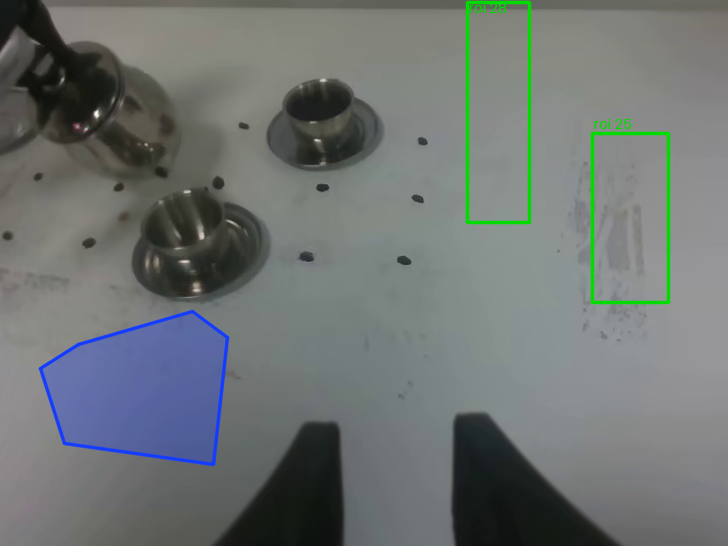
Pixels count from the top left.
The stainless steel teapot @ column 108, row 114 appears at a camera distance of 17.2 inches.
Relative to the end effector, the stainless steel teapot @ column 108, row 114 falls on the left.
